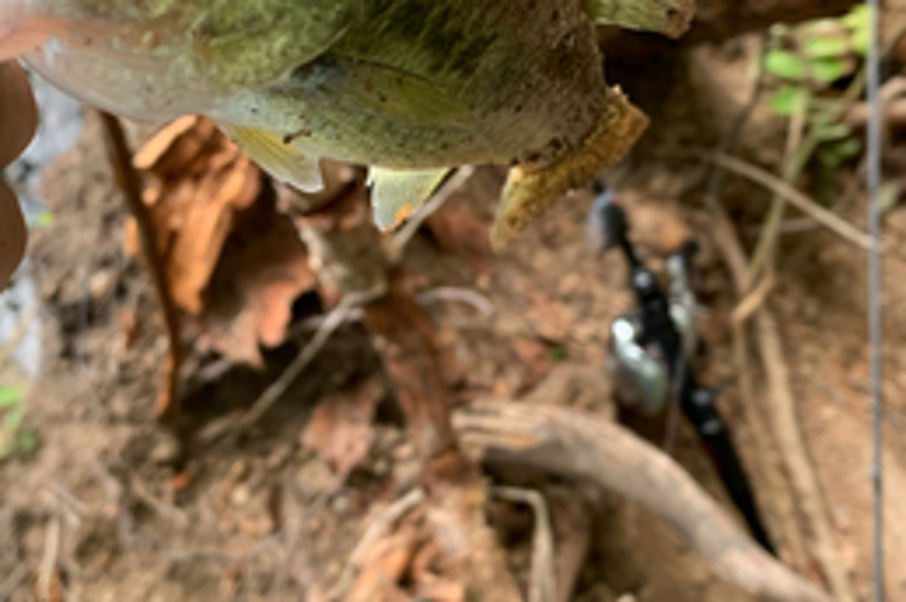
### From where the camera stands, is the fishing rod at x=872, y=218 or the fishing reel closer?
the fishing rod

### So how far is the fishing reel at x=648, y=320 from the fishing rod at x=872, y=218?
21.3 centimetres

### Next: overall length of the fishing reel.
13.4 centimetres

